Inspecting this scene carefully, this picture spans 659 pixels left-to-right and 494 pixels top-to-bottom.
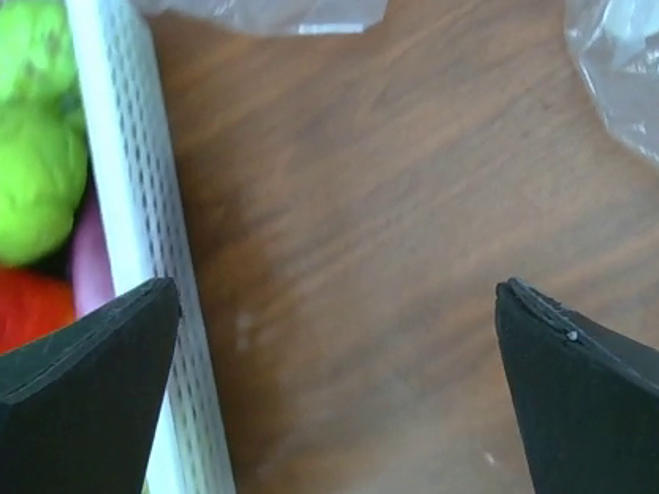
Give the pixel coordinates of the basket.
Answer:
[144,192]

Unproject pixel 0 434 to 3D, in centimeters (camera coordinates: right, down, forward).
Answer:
(-4.0, 2.3, 7.6)

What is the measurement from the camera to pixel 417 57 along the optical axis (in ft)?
0.959

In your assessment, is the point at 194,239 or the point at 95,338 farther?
the point at 194,239

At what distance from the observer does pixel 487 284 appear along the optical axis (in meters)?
0.283

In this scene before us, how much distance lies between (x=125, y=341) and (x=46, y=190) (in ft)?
0.529

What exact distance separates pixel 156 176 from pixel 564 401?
0.226 meters

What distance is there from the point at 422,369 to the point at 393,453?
0.140ft

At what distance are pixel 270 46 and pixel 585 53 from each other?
153 mm

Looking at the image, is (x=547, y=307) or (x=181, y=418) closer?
(x=547, y=307)

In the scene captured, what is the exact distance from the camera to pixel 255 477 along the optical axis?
12.67 inches

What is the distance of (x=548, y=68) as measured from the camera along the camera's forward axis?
273 millimetres

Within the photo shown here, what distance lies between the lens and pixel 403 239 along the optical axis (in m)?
0.295

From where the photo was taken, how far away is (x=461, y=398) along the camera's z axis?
0.943ft

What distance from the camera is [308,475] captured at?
31.3 cm

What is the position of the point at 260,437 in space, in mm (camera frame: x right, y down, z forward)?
(-35, 96, 321)

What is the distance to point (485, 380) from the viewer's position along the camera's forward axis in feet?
0.931

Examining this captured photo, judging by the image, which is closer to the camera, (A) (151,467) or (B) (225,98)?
(A) (151,467)
